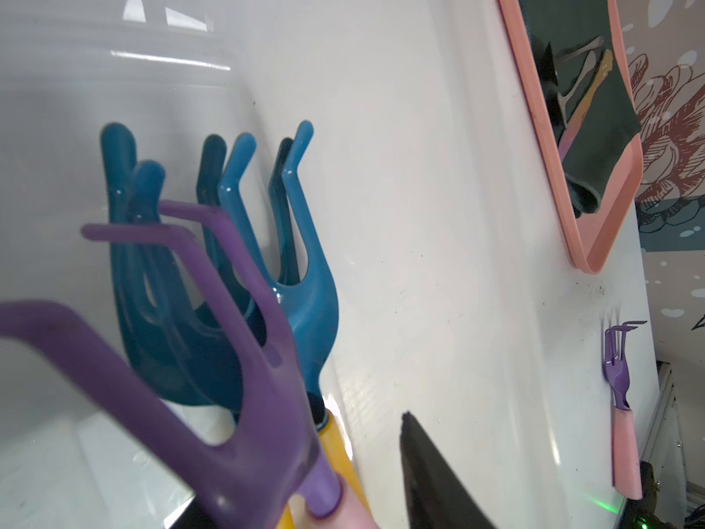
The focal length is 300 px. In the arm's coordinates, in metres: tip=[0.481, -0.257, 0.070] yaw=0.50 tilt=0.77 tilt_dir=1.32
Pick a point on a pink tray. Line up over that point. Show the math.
Pink tray: at (591, 232)
Spot straight below the gripper: (270, 381)
Offset right in the picture ≈ 0.397 m
Offset up in the picture ≈ 0.095 m
Picture right, in the arm's axes = (cos(yaw), sin(yaw)) = (cos(0.50), sin(0.50)) = (0.878, 0.479)
Picture up, in the arm's axes = (-sin(yaw), cos(yaw)) = (-0.479, 0.878)
Move = offset right · picture right + offset up · picture up = 0.397 · (0.878, 0.479) + 0.095 · (-0.479, 0.878) = (0.303, 0.274) m
Target = tip + move = (0.481, -0.257) + (0.303, 0.274) = (0.784, 0.017) m
Length of the move = √(0.303² + 0.274²) = 0.409 m
Lined up before moving (within 0.02 m)? 0.409 ≥ 0.02, so no
